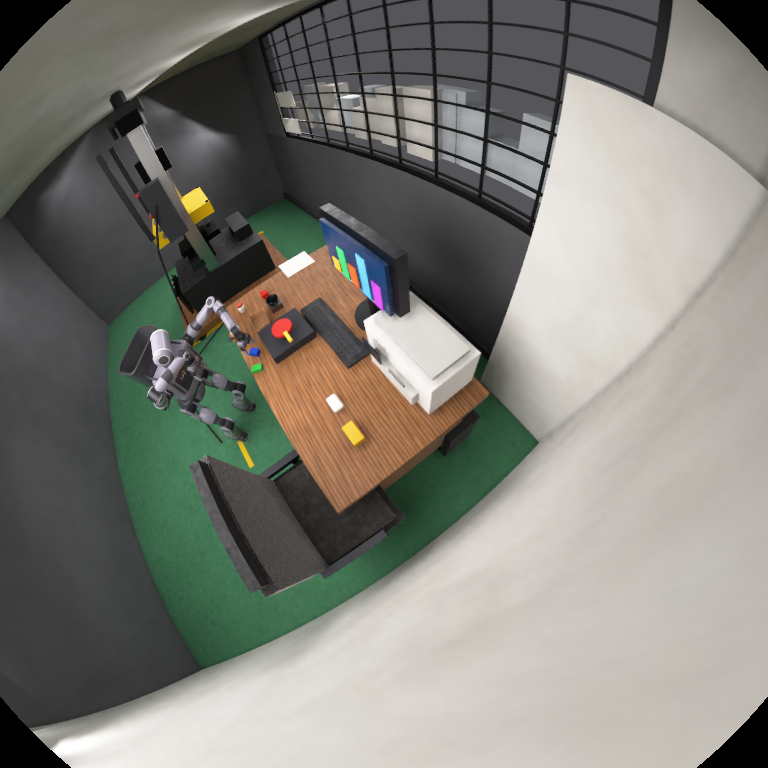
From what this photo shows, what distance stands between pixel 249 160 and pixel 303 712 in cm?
573.9

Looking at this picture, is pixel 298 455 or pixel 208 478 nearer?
pixel 208 478

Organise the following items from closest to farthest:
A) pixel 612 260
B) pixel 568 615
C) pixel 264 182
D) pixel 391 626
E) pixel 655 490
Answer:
1. pixel 568 615
2. pixel 655 490
3. pixel 391 626
4. pixel 612 260
5. pixel 264 182

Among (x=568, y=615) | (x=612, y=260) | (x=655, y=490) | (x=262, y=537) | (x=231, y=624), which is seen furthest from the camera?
(x=231, y=624)

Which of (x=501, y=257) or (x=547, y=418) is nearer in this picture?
(x=501, y=257)

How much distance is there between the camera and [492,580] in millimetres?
507

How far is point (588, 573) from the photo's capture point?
0.868 ft

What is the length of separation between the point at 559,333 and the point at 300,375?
5.169ft

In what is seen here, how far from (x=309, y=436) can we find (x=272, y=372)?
54.1cm

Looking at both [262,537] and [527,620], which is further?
[262,537]

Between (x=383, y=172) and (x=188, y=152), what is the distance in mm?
3399

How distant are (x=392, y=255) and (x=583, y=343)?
1062mm

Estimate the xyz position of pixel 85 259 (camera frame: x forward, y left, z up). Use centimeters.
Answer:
(269.2, 469.1, 195.7)

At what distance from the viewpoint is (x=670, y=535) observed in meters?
0.18

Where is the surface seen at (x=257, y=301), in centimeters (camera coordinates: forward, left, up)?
(222.6, 103.3, 67.4)

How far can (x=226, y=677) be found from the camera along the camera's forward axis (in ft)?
2.84

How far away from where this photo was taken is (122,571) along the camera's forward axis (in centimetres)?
161.5

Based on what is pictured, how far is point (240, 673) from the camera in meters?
0.87

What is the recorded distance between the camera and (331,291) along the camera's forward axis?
2170 mm

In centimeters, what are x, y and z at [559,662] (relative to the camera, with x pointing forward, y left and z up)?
(15.8, -16.7, -26.4)

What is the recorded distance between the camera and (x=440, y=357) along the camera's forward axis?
143.3 centimetres

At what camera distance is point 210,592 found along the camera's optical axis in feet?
6.21

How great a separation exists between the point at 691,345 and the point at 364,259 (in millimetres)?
1361
